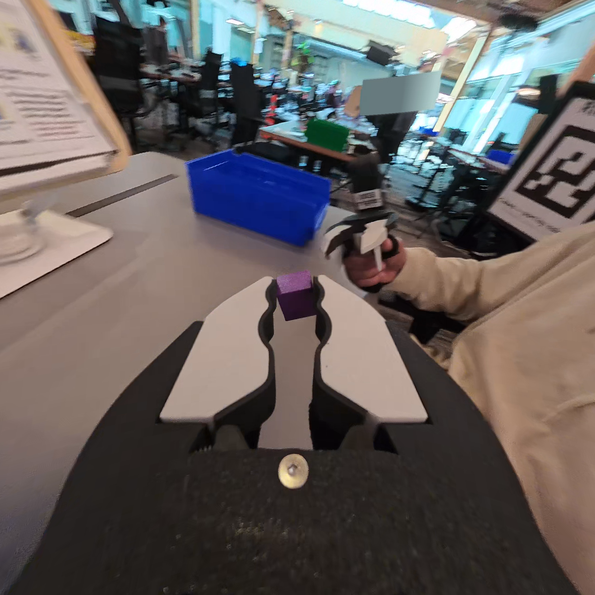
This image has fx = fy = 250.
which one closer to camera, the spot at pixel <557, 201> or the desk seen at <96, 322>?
the desk seen at <96, 322>

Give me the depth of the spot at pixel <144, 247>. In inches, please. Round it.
17 inches

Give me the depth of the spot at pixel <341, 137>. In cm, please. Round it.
161 centimeters

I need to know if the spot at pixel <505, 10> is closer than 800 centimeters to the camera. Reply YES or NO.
YES

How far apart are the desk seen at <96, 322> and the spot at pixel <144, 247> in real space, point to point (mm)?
175 millimeters

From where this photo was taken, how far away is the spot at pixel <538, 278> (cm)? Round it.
41 centimeters

